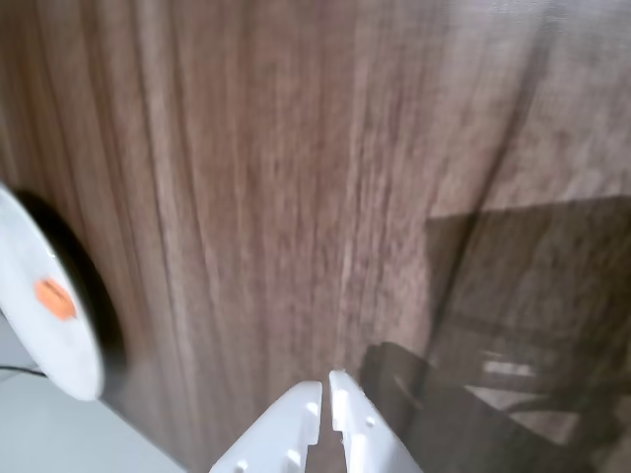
In terms of distance to the camera, between the point at (590, 309) and the plate at (31, 326) the larger belongs to the plate at (31, 326).
The distance between the camera and the point at (90, 214) comes out to 24 cm.
The z-distance from the camera to the lego block at (54, 298) is 29 cm.
Between the point at (28, 455) and the point at (429, 92), the object deeper in the scene is the point at (28, 455).
Out of the point at (492, 196) and the point at (261, 405), the one further from the camera is the point at (261, 405).
The plate at (31, 326) and the point at (28, 455) are 15 cm apart.
